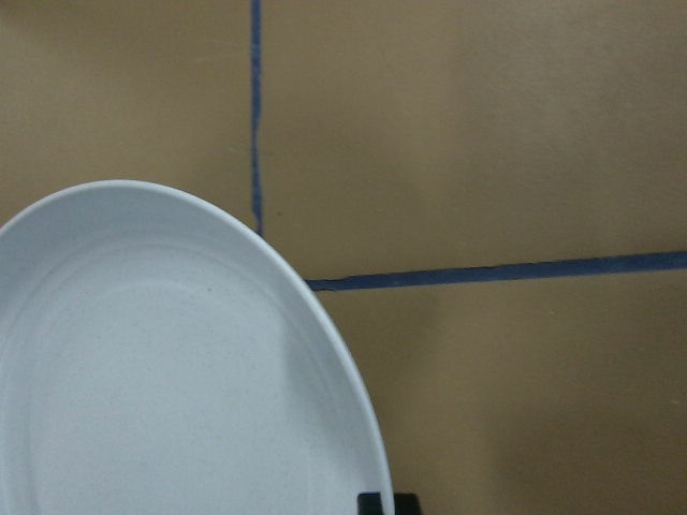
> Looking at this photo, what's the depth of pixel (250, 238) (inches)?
Roughly 6.7 in.
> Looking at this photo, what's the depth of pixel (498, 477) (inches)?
Roughly 11.7 in.
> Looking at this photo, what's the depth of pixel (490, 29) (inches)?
Roughly 13.1 in.
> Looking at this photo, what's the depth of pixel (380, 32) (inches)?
Roughly 14.5 in.
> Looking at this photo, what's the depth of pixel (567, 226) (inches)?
Roughly 11.9 in.
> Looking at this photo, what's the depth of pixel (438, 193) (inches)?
Roughly 13.3 in.
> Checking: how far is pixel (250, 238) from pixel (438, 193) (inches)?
Roughly 7.7 in.
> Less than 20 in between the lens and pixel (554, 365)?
Yes.
